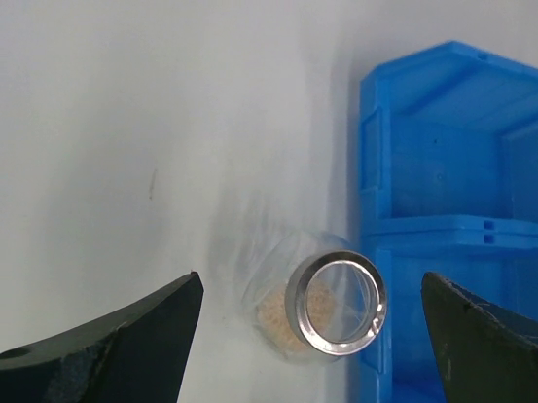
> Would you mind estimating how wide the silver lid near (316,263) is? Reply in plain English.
It measures about 0.067 m.
